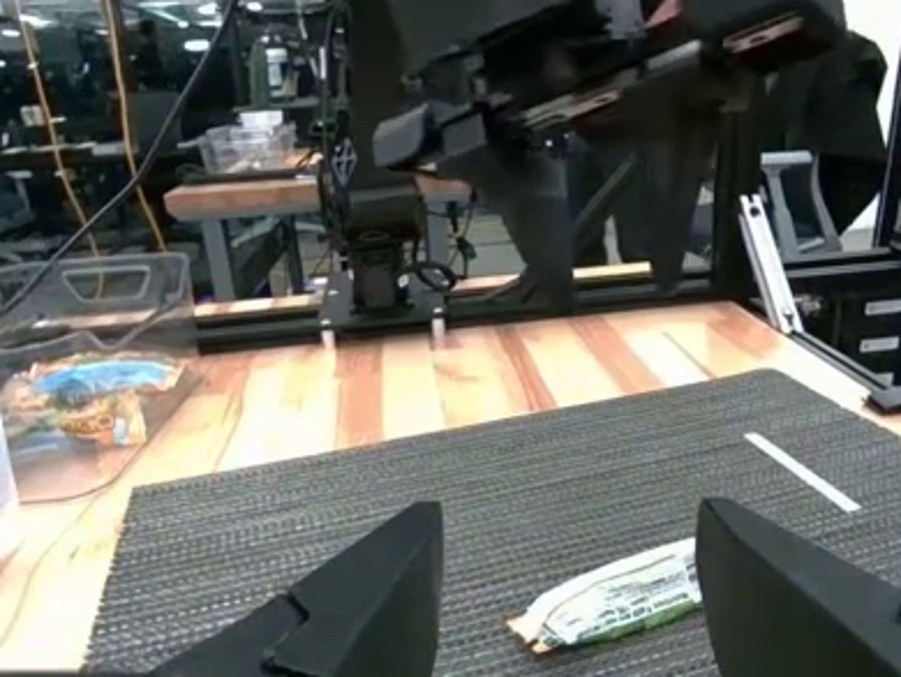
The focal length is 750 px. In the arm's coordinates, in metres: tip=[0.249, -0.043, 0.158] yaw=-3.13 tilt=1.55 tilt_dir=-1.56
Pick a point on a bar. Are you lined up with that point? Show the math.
Bar: pixel (622, 597)
Spot straight below the gripper: below the picture
Gap right in the picture ≈ 0.034 m
Gap up in the picture ≈ 0.191 m
Picture right, in the arm's axes = (cos(yaw), sin(yaw)) = (cos(-3.13), sin(-3.13)) = (-1.000, -0.012)
Picture up, in the arm's axes = (-sin(yaw), cos(yaw)) = (0.012, -1.000)
Move = gap right × picture right + gap up × picture up = 0.034 × (-1.000, -0.012) + 0.191 × (0.012, -1.000) = (-0.032, -0.191) m
Target = tip + move = (0.249, -0.043) + (-0.032, -0.191) = (0.217, -0.234) m
Distance to move = √((-0.032)² + (-0.191)²) = 0.194 m
Lined up (within 0.02 m)? 0.194 ≥ 0.02, so no
